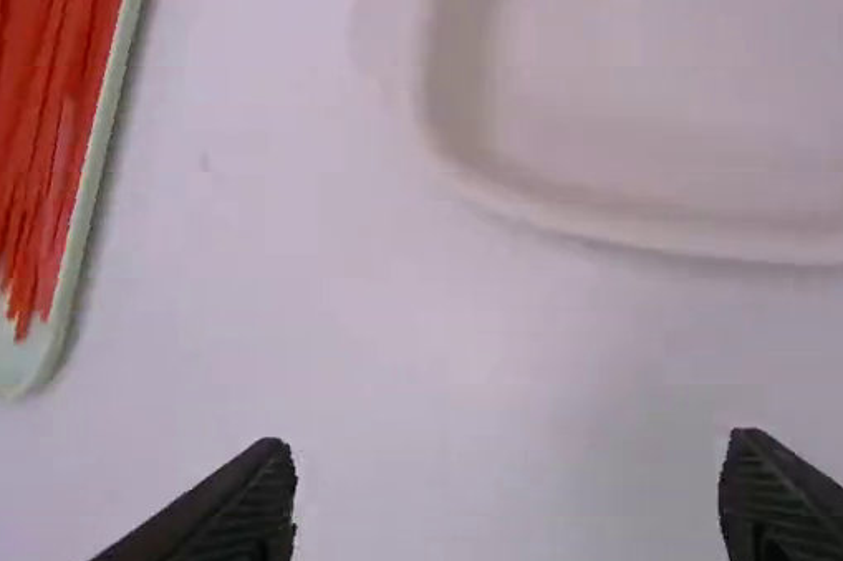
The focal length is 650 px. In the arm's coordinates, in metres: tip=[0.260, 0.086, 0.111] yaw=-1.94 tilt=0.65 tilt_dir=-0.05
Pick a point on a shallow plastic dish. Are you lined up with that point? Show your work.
Shallow plastic dish: pixel (732, 47)
Where the gripper would land, going straight down: (607, 389)
Gap right in the picture ≈ 0.052 m
Gap up in the picture ≈ 0.125 m
Picture right, in the arm's axes = (cos(yaw), sin(yaw)) = (cos(-1.94), sin(-1.94)) = (-0.361, -0.933)
Picture up, in the arm's axes = (-sin(yaw), cos(yaw)) = (0.933, -0.361)
Move = gap right * picture right + gap up * picture up = 0.052 * (-0.361, -0.933) + 0.125 * (0.933, -0.361) = (0.098, -0.094) m
Goal = tip + move = (0.260, 0.086) + (0.098, -0.094) = (0.358, -0.008) m
Length of the move = sqrt(0.098^2 + (-0.094)^2) = 0.136 m
Lined up (within 0.02 m)? 0.136 >= 0.02, so no
